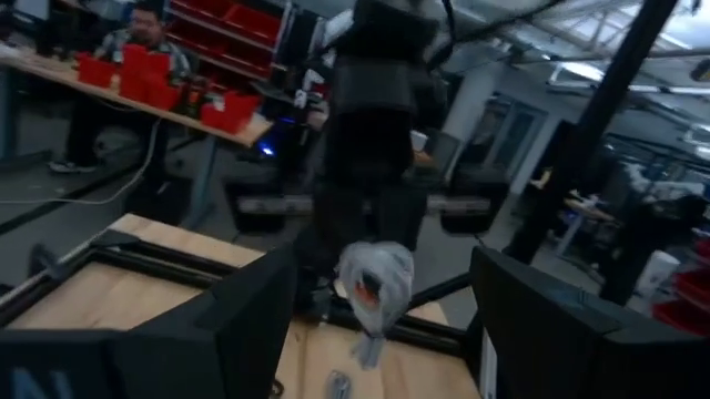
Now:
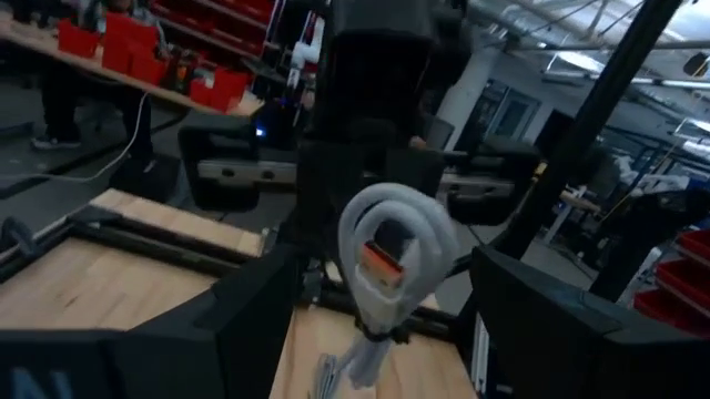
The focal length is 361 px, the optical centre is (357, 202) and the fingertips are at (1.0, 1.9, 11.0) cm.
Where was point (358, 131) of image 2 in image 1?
[359, 174]
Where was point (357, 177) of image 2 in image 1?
[359, 209]
